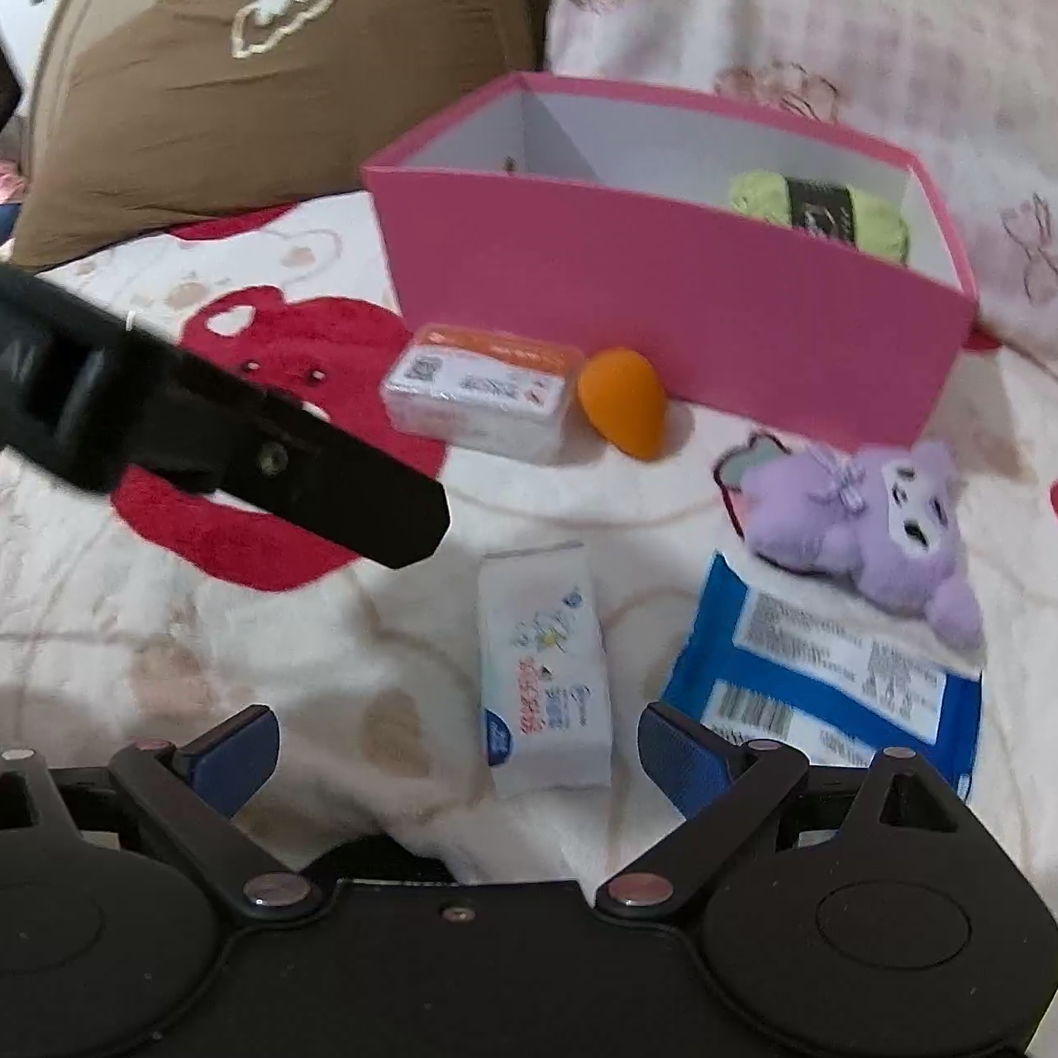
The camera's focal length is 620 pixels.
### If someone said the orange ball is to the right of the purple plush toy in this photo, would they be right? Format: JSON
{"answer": "no"}

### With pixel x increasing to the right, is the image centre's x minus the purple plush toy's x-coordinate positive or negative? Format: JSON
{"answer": "negative"}

